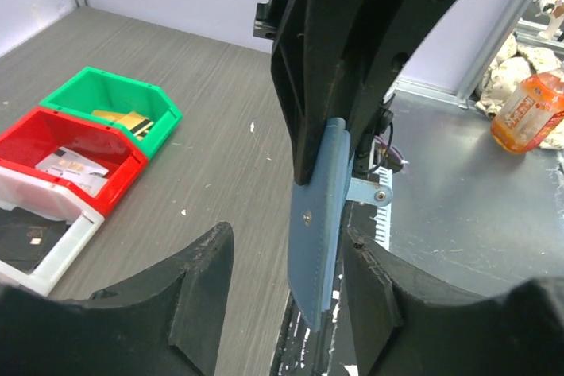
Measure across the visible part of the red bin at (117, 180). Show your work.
Physical size ~ 18.7 cm
Edges: (10, 127), (131, 182)
Apparent size = sqrt((131 - 10)**2 + (182 - 127)**2) = 133 px
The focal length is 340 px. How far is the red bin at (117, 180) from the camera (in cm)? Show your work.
Distance from the camera = focal length * physical size / apparent size = 340 * 18.7 / 133 = 47.8 cm
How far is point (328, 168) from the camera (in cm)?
16.7
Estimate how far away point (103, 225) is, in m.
0.51
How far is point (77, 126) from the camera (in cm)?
52.8
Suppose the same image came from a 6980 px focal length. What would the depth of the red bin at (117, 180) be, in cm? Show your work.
Distance from the camera = focal length * physical size / apparent size = 6980 * 18.7 / 133 = 981.4 cm
